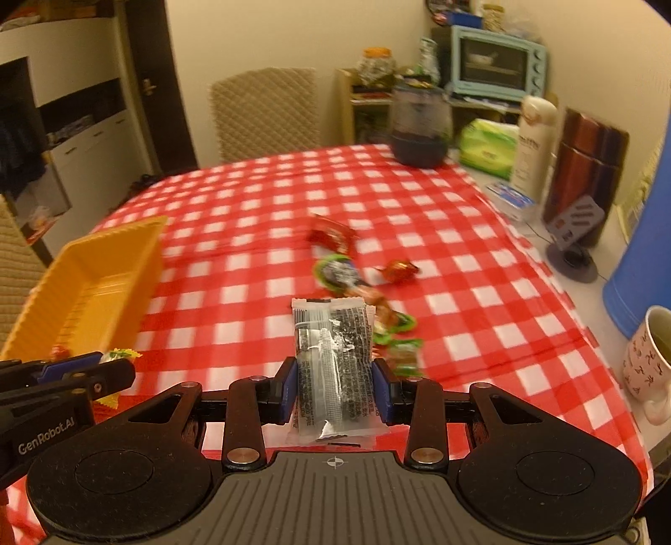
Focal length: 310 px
Q1. If you covered the half of the photo that does show the green tissue pack, which half would stay visible, left or right?
A. left
B. right
A1. A.

Q2. To make the green tissue pack's bounding box enclose the red wrapper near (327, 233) as well, do you extend it on the left or right side?
A. right
B. left
A2. B.

